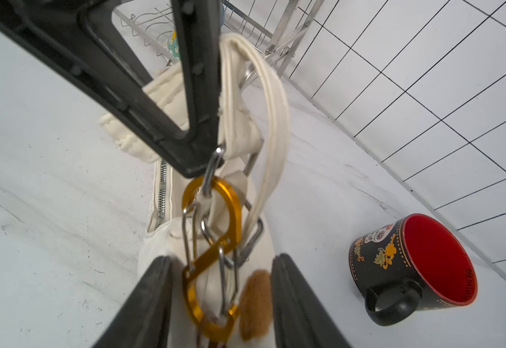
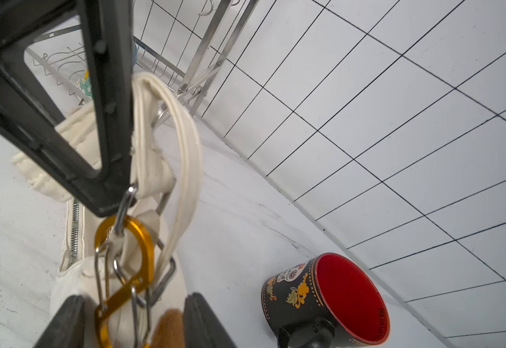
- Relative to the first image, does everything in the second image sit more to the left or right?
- left
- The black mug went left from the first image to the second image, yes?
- yes
